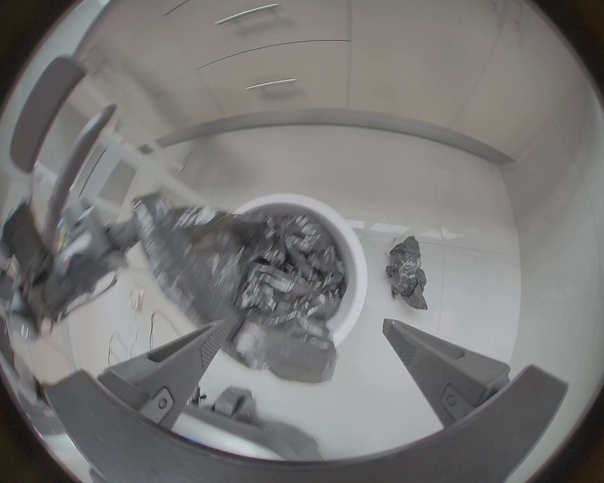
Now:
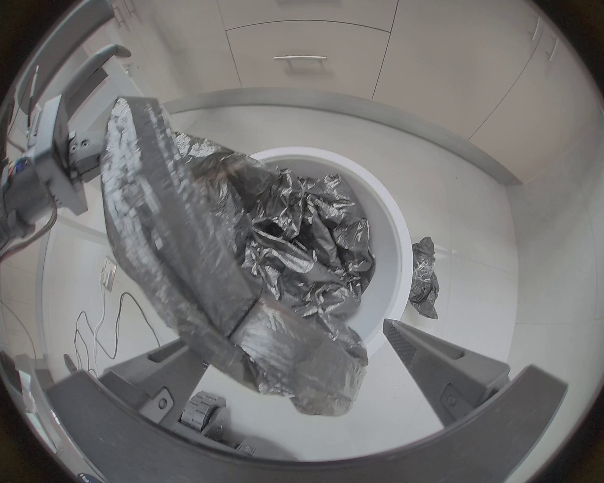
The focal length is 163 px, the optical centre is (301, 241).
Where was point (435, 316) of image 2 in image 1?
[425, 307]
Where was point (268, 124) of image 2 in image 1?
[256, 147]
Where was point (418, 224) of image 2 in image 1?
[407, 219]
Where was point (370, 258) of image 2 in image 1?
[338, 273]
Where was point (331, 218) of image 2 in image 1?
[302, 249]
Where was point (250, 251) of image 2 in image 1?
[253, 276]
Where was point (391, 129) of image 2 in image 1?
[373, 130]
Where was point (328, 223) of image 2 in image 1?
[302, 251]
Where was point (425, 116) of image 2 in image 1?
[402, 113]
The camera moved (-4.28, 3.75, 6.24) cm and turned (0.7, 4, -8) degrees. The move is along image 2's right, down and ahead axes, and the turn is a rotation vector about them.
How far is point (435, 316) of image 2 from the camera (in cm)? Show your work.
In image 1: (425, 307)
Lens distortion: too large to triangulate
Depth ≈ 27.6 cm
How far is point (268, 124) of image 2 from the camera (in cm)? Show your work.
In image 1: (256, 147)
Lens distortion: too large to triangulate
Depth ≈ 51.2 cm
